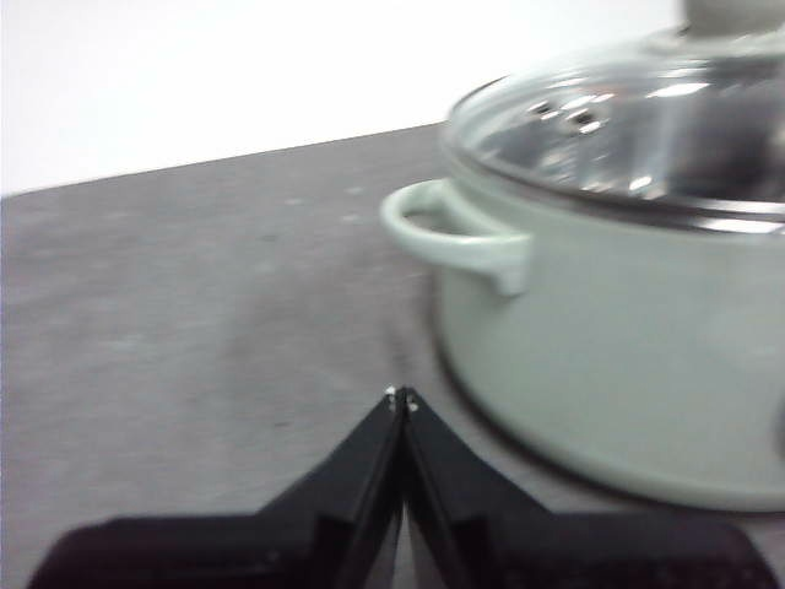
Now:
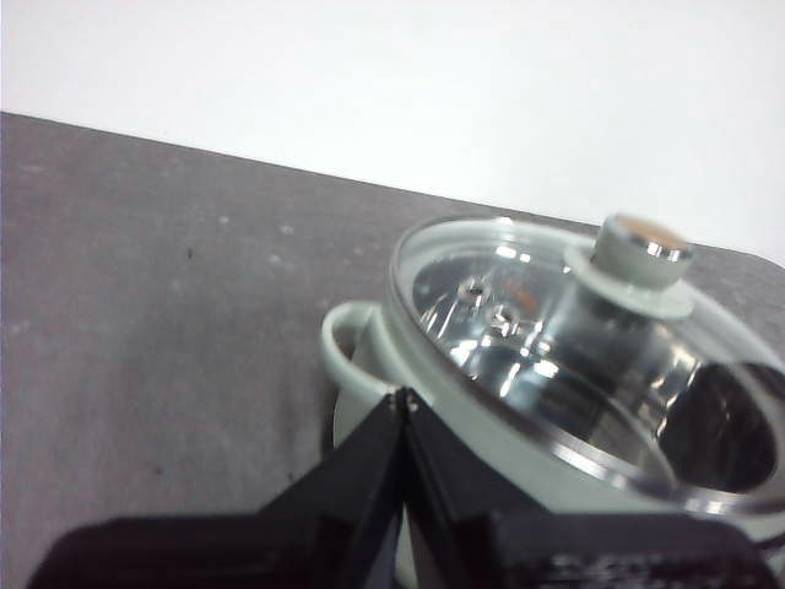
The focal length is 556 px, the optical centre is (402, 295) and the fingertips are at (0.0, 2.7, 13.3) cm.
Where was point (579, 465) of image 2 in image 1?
[744, 228]
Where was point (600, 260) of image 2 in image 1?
[696, 26]
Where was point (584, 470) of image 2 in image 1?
[752, 234]
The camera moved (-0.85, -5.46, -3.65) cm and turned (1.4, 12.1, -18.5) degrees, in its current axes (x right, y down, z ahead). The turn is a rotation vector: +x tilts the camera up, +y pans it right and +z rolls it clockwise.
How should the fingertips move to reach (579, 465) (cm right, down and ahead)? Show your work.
Same point in image 1: (744, 228)
Lens distortion: small
Corrected for the turn = (744, 228) rotated by (-1.4, -12.1, 18.5) degrees = (601, 331)
Parallax in y = 331 - 465 = -134 px
Pixels from centre = 331 - 295 = 36 px
Depth = (focal length * move down - pixels from centre * move ahead) / parallax = (556 * (-5.46) - 36 * (-3.65)) / (-134) = (-3035.76 - (-131.4)) / (-134) = -2904.36 / (-134) = 21.7 cm
Right of the camera = (x - centre x) * depth / focal length = (579 - 402) * 21.7 / 556 = 6.9 cm
Down from the camera = (y - centre y) * depth / focal length = (465 - 295) * 21.7 / 556 = 6.6 cm
Offset = (right, down, depth) - fingertips = (6.9, 6.6, 21.7) - (0.0, 2.7, 13.3) = (6.9, 3.9, 8.4) cm
Between the fingers? no
